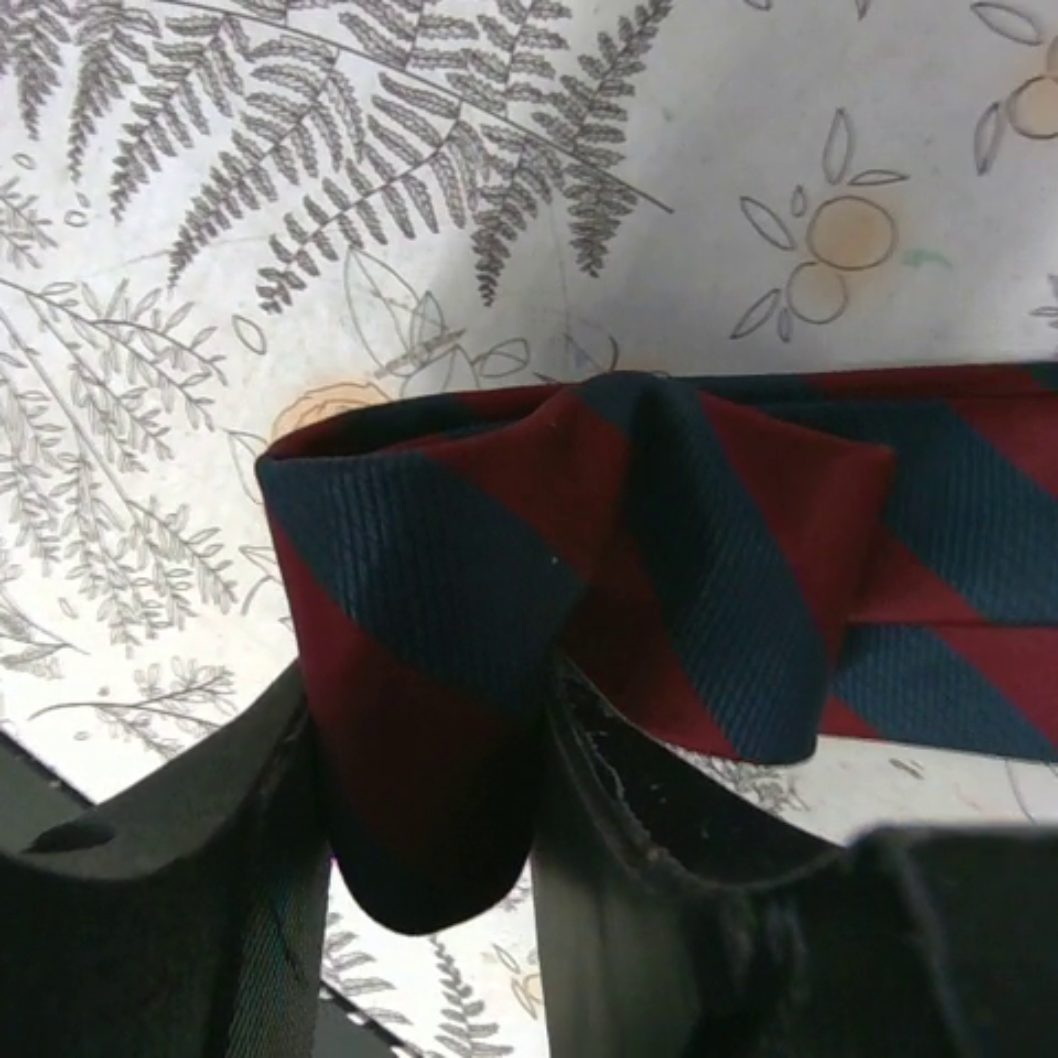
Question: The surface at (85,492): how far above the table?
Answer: 0.0in.

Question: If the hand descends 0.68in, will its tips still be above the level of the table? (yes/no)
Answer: Yes.

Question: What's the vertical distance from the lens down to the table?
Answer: 6.6in.

